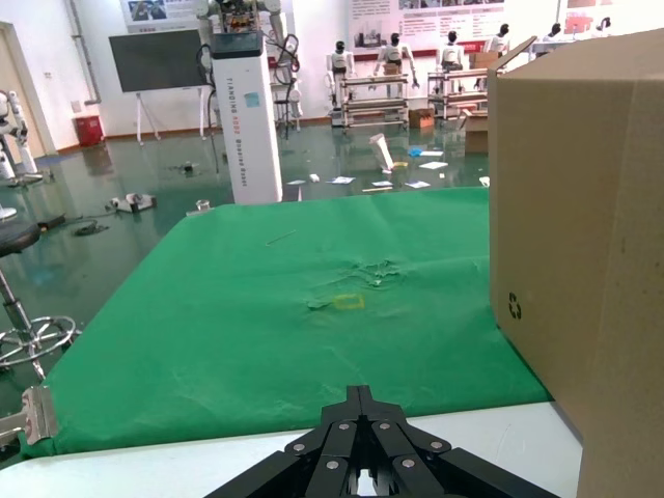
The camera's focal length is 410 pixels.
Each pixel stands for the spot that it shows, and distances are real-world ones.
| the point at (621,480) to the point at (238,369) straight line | 316 mm. |
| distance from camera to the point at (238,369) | 410 mm. |
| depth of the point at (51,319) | 1838 mm. |
